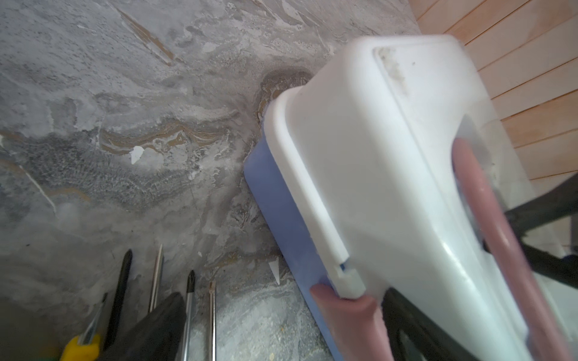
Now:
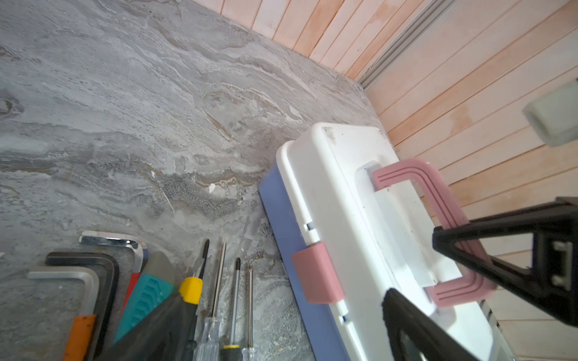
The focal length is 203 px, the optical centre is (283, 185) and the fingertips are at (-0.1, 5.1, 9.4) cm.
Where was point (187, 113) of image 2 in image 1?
[75, 11]
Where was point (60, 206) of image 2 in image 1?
out of view
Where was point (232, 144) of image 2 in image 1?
[176, 70]
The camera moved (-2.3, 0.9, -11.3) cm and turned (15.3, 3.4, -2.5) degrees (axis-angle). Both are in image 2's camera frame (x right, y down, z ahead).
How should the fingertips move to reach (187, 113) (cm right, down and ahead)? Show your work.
Match in image 1: (75, 11)
Lens distortion: small
Without the rotation = (75, 11) rotated by (-15.3, -3.4, 2.5) degrees = (94, 75)
Disparity in x = 94 - 187 = -93 px
Pixels from centre = 94 - 283 = -189 px
Depth = (focal length * move right - pixels from centre * move ahead) / disparity = (203 * (-2.3) - (-189) * (-11.3)) / (-93) = (-466.9 - 2135.7) / (-93) = -2602.6 / (-93) = 28.0 cm
Right of the camera ~ -13.4 cm
Down from the camera ~ -9.3 cm
Offset = (right, down, depth) - fingertips = (-13.4, -9.3, 28.0) - (-0.1, 5.1, 9.4) = (-13.3, -14.4, 18.6) cm
Would closing now pinch that exact spot? no
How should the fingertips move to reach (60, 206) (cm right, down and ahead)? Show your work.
Match in image 1: out of view, so can't triangulate
Depth ~ 16.8 cm
Right of the camera ~ -18.6 cm
Down from the camera ~ 1.6 cm
Offset = (right, down, depth) - fingertips = (-18.6, 1.6, 16.8) - (-0.1, 5.1, 9.4) = (-18.5, -3.5, 7.4) cm
Would closing now pinch that exact spot? no
